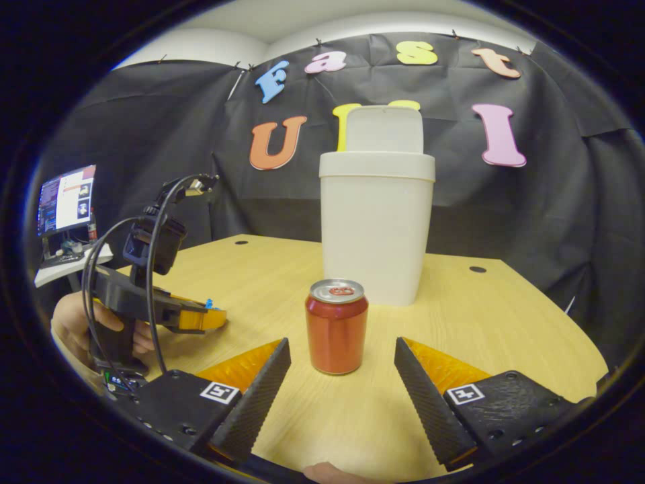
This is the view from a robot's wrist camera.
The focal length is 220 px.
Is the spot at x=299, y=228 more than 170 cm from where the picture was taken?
nope
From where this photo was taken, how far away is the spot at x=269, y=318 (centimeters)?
32.5 cm
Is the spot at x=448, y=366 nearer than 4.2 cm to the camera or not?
nope
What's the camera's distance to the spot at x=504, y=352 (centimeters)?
17.4 cm
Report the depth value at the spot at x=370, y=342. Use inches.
10.2 in
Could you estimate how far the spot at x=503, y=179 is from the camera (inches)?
19.5 in
